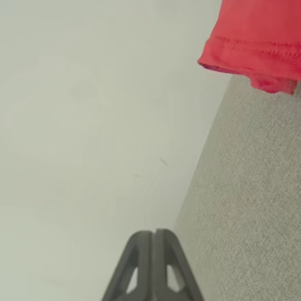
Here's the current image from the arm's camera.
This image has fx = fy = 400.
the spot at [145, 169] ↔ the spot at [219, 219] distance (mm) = 238
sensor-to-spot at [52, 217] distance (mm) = 592
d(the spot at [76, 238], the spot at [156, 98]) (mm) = 241
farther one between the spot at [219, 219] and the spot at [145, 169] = spot at [145, 169]
